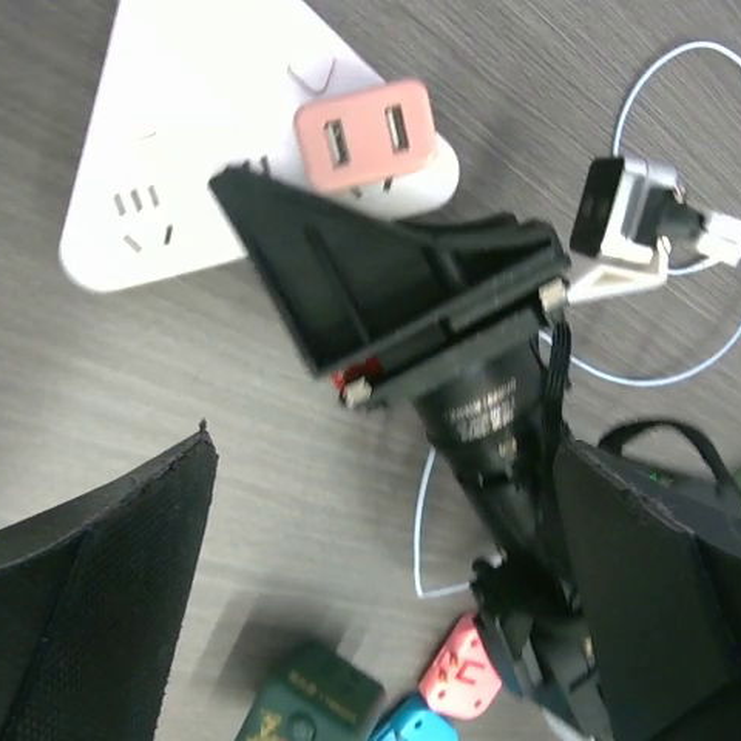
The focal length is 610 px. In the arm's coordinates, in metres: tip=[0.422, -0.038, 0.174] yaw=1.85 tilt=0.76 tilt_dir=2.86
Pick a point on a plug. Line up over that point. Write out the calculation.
Plug: at (374, 135)
Spot straight below the gripper: (241, 335)
Error right in the image ≈ 0.016 m
Error up in the image ≈ 0.078 m
Image right, in the arm's axes = (cos(yaw), sin(yaw)) = (cos(1.85), sin(1.85)) = (-0.276, 0.961)
Image up, in the arm's axes = (-sin(yaw), cos(yaw)) = (-0.961, -0.276)
Move = error right * image right + error up * image up = 0.016 * (-0.276, 0.961) + 0.078 * (-0.961, -0.276) = (-0.079, -0.006) m
New position = tip + move = (0.422, -0.038) + (-0.079, -0.006) = (0.343, -0.044) m
Distance to move = sqrt((-0.079)^2 + (-0.006)^2) = 0.079 m
Lined up already (within 0.02 m)? 0.079 >= 0.02, so no
